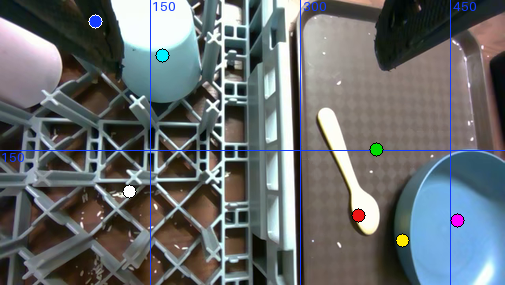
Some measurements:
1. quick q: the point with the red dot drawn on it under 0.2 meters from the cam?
No
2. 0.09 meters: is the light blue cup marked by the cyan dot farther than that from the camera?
Yes
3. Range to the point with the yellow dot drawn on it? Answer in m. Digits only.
0.277
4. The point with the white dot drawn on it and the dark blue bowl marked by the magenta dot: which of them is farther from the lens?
dark blue bowl marked by the magenta dot
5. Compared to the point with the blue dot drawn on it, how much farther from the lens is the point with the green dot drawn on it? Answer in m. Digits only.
0.245
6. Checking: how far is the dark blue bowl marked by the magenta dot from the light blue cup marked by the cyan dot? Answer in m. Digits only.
0.407
